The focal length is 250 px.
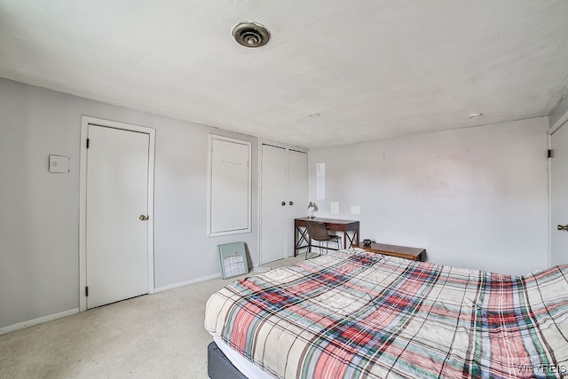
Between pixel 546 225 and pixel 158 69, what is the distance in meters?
4.30

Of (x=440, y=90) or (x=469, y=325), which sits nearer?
(x=469, y=325)

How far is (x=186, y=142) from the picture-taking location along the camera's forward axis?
3.28 m

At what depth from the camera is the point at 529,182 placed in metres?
2.95

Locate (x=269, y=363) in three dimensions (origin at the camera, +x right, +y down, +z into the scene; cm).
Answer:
(-7, 81, 116)

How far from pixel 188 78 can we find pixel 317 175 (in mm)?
3336

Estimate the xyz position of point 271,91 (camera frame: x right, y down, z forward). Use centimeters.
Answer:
(-12, -90, 227)

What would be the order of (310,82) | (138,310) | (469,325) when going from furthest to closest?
(138,310), (310,82), (469,325)

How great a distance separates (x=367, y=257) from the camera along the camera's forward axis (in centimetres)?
240

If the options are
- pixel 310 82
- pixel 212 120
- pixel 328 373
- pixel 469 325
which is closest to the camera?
pixel 328 373

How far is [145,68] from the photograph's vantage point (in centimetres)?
189

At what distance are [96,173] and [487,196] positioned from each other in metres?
4.65

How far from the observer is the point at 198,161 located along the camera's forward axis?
339 cm

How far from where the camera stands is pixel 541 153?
2877 mm

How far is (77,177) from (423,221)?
4366 millimetres

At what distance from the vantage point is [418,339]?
113cm

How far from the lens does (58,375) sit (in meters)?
1.67

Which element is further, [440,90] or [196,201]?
[196,201]

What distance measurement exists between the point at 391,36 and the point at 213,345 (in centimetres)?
220

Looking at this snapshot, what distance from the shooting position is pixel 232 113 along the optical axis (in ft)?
9.50

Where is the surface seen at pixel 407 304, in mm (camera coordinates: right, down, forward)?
(747, 697, 1495)

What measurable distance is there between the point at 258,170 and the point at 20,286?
2.98 meters

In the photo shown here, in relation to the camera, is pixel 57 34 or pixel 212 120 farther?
pixel 212 120
